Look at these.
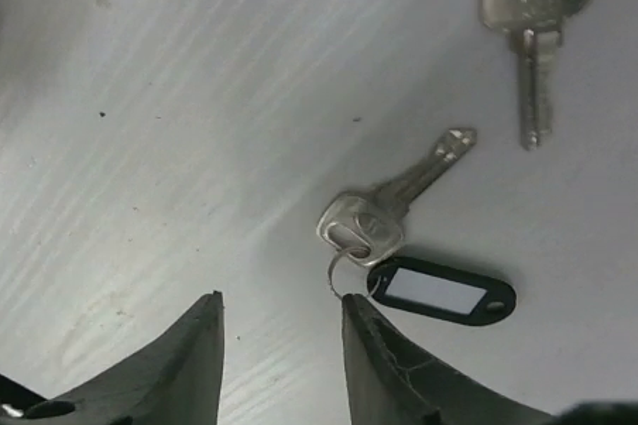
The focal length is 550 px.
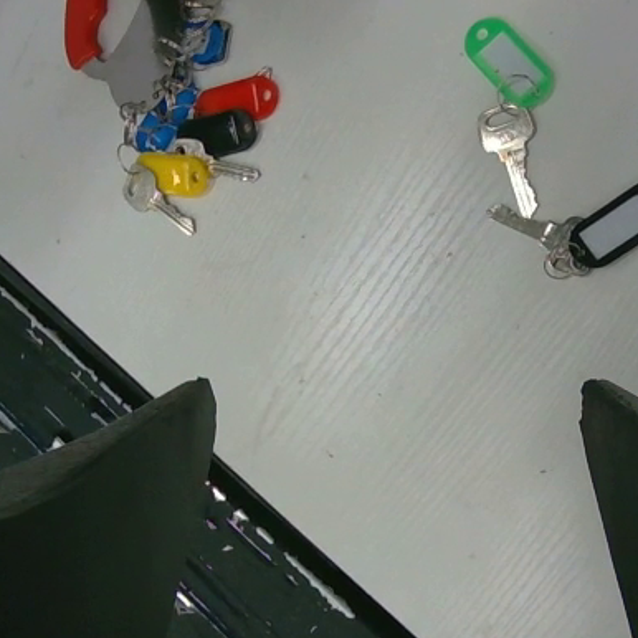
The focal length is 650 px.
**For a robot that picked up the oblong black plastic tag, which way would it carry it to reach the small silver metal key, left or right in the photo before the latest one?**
Right

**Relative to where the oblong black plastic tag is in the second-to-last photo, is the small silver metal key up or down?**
Up

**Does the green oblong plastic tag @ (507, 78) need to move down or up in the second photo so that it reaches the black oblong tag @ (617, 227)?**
Down

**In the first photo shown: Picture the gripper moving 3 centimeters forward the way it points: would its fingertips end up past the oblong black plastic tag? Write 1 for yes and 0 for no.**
1

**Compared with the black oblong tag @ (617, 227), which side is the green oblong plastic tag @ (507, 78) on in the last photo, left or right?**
Left

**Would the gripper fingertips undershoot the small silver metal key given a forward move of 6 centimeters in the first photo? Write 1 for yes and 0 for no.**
0

